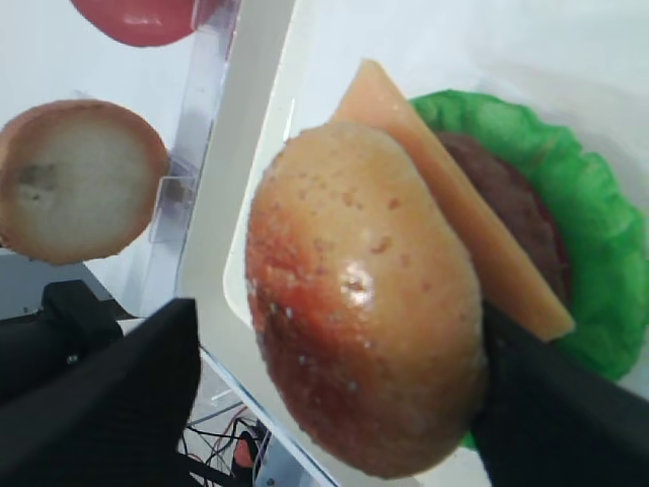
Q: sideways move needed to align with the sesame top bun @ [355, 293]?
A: Right 0.5 centimeters.
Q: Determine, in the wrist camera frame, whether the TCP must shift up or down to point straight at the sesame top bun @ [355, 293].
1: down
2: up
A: 2
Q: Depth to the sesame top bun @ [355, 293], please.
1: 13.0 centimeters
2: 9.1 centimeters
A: 2
